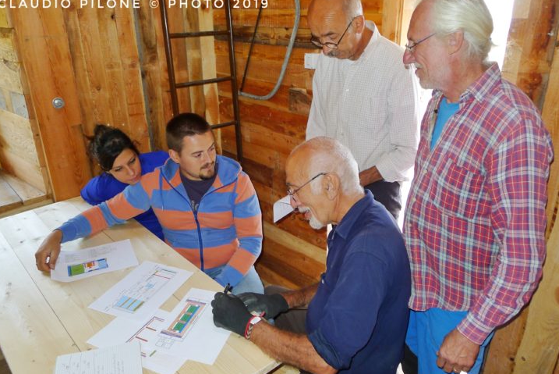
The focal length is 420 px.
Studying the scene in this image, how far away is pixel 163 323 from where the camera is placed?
141cm

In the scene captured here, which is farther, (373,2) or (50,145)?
(50,145)

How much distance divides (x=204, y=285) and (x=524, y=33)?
1459 millimetres

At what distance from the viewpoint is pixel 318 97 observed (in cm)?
227

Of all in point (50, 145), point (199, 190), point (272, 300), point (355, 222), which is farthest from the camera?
point (50, 145)

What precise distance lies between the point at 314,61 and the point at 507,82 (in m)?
1.41

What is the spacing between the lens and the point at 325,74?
7.20 feet

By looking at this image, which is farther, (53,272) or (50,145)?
(50,145)

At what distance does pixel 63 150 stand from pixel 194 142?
1.27 metres

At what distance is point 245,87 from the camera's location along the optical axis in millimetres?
3097

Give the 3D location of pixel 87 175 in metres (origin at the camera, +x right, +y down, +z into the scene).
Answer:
(-1.30, -0.08, 2.90)

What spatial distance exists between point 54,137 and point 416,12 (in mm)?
2318

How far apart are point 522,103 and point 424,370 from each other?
37.9 inches

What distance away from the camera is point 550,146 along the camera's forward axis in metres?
1.10

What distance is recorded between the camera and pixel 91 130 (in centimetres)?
287

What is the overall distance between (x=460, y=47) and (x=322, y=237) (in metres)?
1.78

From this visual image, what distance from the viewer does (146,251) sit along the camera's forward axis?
1.89m

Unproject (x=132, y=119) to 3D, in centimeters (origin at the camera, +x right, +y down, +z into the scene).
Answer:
(-104, -48, 304)

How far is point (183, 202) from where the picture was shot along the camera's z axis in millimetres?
2042

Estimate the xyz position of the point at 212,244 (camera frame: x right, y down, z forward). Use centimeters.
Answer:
(-33, 29, 211)

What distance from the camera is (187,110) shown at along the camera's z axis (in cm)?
334

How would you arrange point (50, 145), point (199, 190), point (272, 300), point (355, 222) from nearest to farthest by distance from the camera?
point (355, 222) → point (272, 300) → point (199, 190) → point (50, 145)

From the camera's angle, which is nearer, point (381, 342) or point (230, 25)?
point (381, 342)
